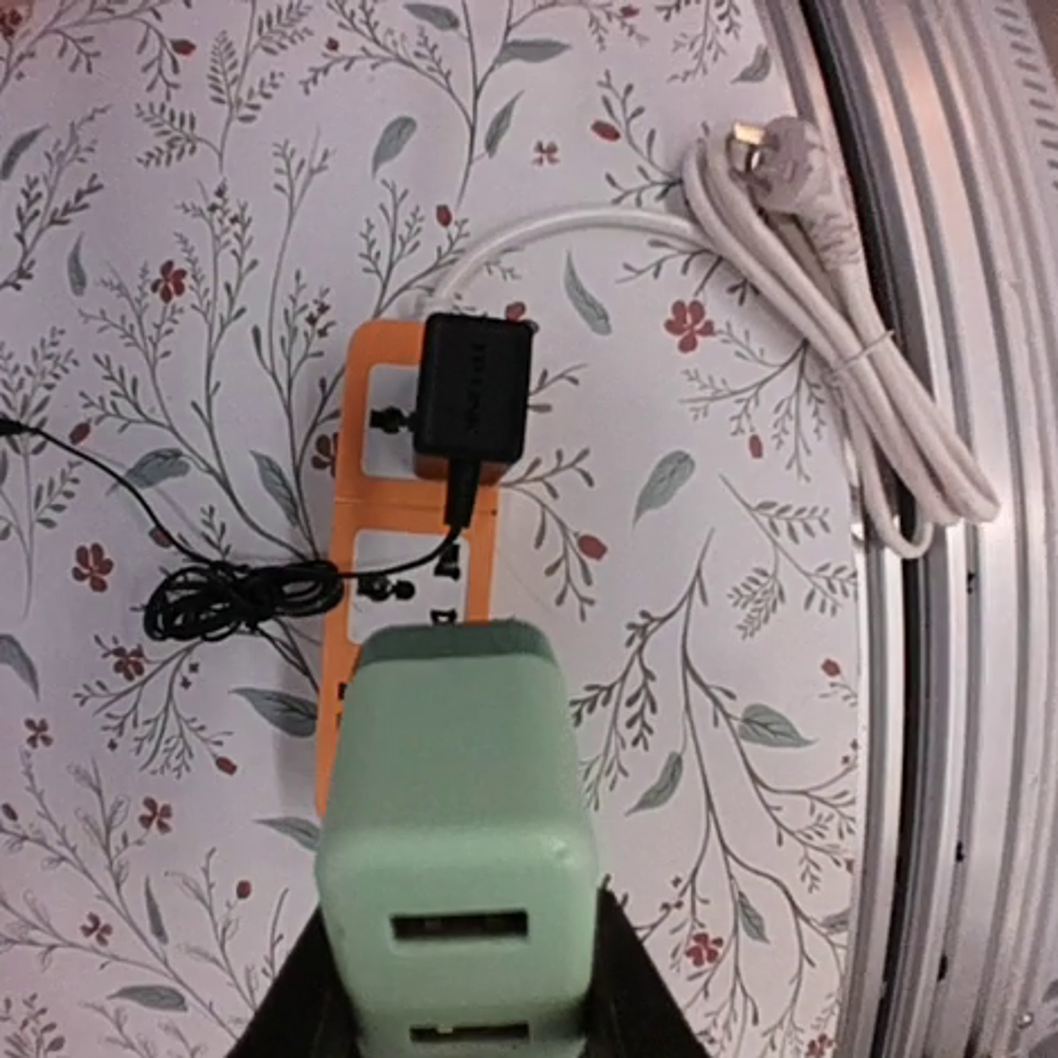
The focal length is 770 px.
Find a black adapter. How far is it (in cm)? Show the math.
Pixel: (473, 388)
Edges: (459, 528), (481, 318)
Apparent span = √((481 − 459)² + (528 − 318)²) = 211 px
True span ≈ 5.0 cm
Depth = focal length × true span / apparent span = 770 × 5.0 / 211 = 18.2 cm
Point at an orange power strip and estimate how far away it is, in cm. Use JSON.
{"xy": [388, 507], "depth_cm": 22.4}
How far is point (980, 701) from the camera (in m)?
0.265
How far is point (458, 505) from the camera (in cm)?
18.0
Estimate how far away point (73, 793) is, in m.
0.251
